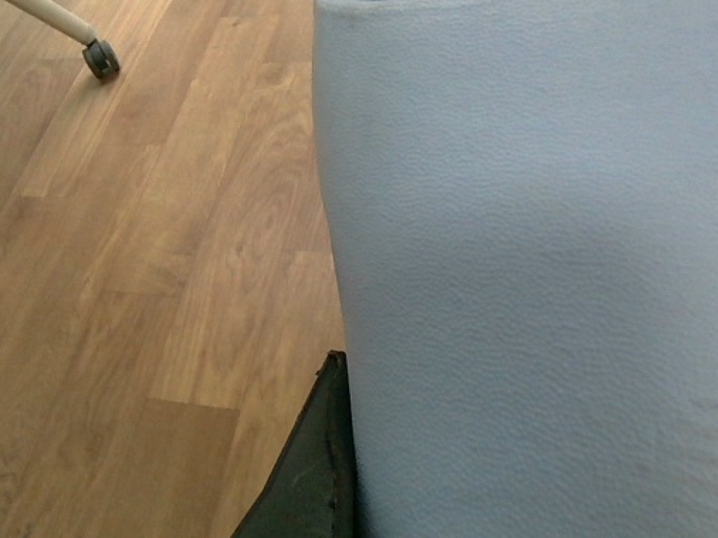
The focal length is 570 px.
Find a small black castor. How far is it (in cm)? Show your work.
Pixel: (101, 58)
Edge pixels: (91, 43), (112, 75)
Size in the image = √((112 − 91)² + (75 − 43)²) = 38 px
Actual size ≈ 6.4 cm
Distance from the camera = focal length × actual size / size in the image = 570 × 6.4 / 38 = 96.0 cm
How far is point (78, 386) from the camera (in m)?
0.62
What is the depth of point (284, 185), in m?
0.71
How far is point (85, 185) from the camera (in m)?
0.79
